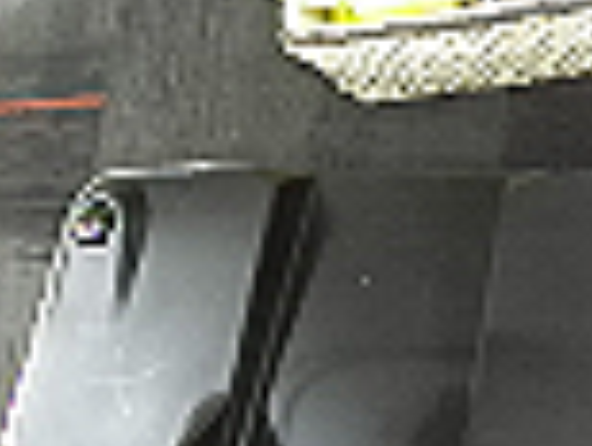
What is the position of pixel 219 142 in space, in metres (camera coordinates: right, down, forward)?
(-0.102, -0.110, 0.932)

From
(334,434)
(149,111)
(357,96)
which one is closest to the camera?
(334,434)

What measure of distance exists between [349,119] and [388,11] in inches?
7.35

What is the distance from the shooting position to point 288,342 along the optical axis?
1.760 feet

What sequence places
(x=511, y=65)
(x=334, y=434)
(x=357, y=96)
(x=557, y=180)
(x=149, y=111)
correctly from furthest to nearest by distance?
(x=149, y=111) > (x=357, y=96) > (x=511, y=65) > (x=334, y=434) > (x=557, y=180)

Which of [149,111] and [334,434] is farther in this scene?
[149,111]

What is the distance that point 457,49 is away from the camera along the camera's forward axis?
2.095 ft

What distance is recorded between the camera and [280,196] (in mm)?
549

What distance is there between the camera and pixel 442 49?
0.64 metres

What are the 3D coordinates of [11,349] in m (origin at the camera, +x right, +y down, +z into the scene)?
(-0.435, 0.196, 1.098)

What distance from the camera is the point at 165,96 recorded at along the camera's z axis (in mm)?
999

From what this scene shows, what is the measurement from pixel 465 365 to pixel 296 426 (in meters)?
0.14

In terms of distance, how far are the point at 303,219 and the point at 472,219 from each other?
0.14 m

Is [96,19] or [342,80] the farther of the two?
[96,19]

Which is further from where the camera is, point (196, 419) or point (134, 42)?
point (134, 42)

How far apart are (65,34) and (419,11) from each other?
2.294ft

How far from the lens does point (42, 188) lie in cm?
111.4

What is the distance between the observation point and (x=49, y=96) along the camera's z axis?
113.7cm

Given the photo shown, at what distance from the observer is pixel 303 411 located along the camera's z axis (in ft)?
1.67

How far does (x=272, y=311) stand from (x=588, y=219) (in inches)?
9.94

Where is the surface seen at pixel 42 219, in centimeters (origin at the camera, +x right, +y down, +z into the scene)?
(-39.2, -0.6, 110.3)

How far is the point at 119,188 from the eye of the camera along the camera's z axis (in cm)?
63.2

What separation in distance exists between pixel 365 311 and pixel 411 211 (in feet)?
0.28
